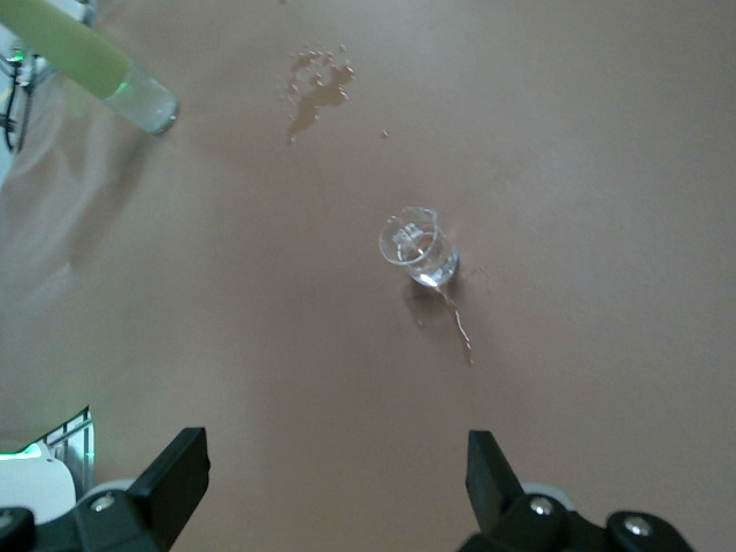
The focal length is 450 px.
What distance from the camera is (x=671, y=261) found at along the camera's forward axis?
0.300m

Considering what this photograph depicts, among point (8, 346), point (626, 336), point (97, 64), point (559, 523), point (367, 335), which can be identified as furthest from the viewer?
point (8, 346)

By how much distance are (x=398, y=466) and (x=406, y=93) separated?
1.188 feet

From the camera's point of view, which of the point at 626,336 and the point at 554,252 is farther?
the point at 554,252

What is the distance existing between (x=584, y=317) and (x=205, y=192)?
1.550 feet

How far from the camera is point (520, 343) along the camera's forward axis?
0.329 m

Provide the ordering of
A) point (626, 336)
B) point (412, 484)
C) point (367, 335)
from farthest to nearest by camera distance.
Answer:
point (367, 335) > point (412, 484) > point (626, 336)

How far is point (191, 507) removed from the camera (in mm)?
138

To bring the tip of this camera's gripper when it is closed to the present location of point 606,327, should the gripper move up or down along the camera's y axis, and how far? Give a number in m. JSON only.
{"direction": "up", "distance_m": 0.026}

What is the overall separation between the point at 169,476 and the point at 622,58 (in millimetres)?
431

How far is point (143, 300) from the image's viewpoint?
0.561m

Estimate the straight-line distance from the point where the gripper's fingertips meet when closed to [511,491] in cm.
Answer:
6.9

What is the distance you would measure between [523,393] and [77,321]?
1.967 feet

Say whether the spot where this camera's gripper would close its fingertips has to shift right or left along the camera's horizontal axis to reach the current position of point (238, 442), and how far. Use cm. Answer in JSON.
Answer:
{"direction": "left", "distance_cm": 11.5}

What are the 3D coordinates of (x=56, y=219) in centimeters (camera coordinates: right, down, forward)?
(-53.4, -10.0, 74.9)

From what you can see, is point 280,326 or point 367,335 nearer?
point 367,335

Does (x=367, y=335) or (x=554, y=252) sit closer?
(x=554, y=252)

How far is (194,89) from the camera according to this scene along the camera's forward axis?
67.9 centimetres

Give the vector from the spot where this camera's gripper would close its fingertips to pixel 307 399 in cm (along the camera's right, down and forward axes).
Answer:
(-4.6, 4.9, 23.5)

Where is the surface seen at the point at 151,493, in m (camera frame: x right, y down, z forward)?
(-0.056, 0.055, 0.112)

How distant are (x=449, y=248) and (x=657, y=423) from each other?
0.621 ft

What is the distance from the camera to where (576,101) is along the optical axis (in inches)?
14.65

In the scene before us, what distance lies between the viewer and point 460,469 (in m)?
0.319

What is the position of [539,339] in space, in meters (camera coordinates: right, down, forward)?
(0.123, 0.045, 0.323)

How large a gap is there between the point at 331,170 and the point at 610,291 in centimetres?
29.8

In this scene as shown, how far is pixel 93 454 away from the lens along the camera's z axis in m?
0.509

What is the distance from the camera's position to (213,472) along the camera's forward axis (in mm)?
421
